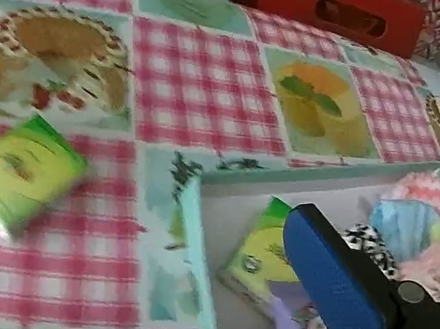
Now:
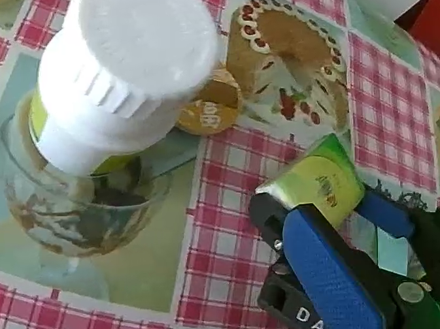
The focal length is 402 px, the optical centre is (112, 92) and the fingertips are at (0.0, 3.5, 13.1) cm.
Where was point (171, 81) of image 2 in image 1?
out of view
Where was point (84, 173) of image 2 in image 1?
out of view
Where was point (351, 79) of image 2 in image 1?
[135, 60]
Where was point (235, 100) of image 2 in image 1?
out of view
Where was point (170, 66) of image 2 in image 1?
out of view
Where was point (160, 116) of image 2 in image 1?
out of view
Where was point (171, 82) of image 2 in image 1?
out of view
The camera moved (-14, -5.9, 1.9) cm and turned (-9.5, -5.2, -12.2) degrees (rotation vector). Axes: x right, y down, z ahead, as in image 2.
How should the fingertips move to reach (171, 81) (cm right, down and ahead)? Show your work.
Match in image 1: out of view, so can't triangulate
Depth by eye ≈ 11.8 cm
Right of the camera = (x − centre x) × depth ÷ focal length = (171 − 112) × 11.8 ÷ 402 = 1.7 cm
Down from the camera = (y − centre y) × depth ÷ focal length = (81 − 92) × 11.8 ÷ 402 = -0.3 cm
Offset = (right, down, depth) − fingertips = (1.7, -0.3, 11.8) − (0.0, 3.5, 13.1) = (1.7, -3.8, -1.3) cm
Between the fingers? no
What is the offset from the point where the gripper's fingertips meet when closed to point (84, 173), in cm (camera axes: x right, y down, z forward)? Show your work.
Match in image 1: out of view, so can't triangulate
Depth by eye ≈ 18.4 cm
Right of the camera = (x − centre x) × depth ÷ focal length = (84 − 112) × 18.4 ÷ 402 = -1.3 cm
Down from the camera = (y − centre y) × depth ÷ focal length = (173 − 92) × 18.4 ÷ 402 = 3.7 cm
Offset = (right, down, depth) − fingertips = (-1.3, 3.7, 18.4) − (0.0, 3.5, 13.1) = (-1.3, 0.2, 5.3) cm
Between the fingers? no
